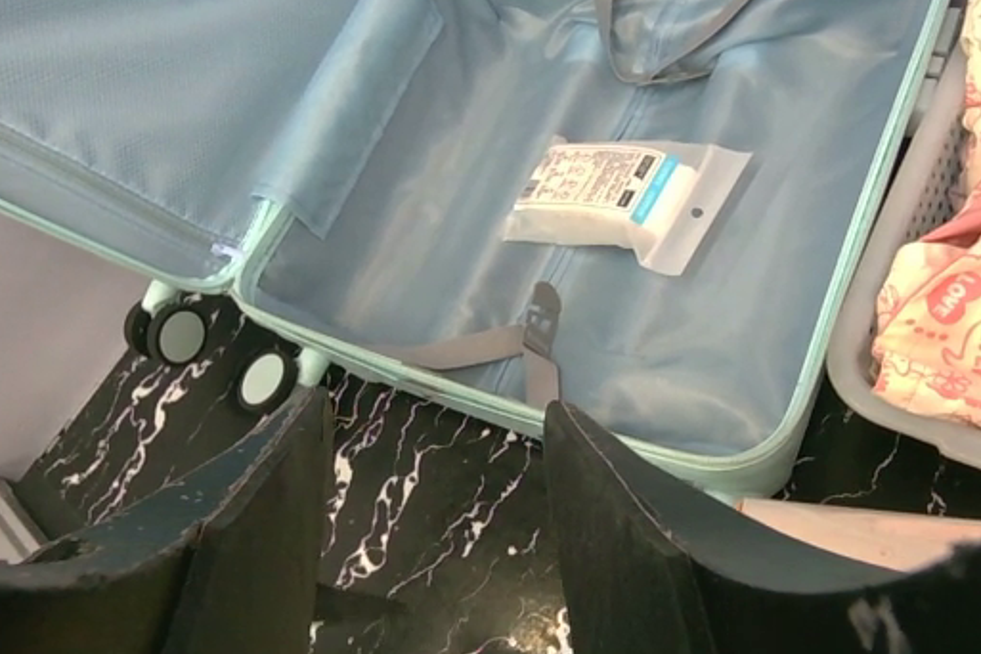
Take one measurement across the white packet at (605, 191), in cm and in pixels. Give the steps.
True size ≈ 14.7 cm
Opposite edges: (531, 175), (716, 215)
Apparent size = √((716 − 531)² + (215 − 175)²) = 189 px
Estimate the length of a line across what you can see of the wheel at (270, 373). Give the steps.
True size ≈ 5.5 cm
Opposite edges: (251, 411), (282, 350)
Apparent size = √((282 − 251)² + (411 − 350)²) = 68 px
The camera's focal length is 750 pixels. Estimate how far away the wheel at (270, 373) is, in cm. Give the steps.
Distance from the camera = focal length × true size ÷ apparent size = 750 × 5.5 ÷ 68 = 60.7 cm
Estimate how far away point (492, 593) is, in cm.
50.2
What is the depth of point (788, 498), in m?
0.455
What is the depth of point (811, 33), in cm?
56.9
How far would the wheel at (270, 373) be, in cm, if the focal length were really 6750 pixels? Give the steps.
Distance from the camera = focal length × true size ÷ apparent size = 6750 × 5.5 ÷ 68 = 546.0 cm
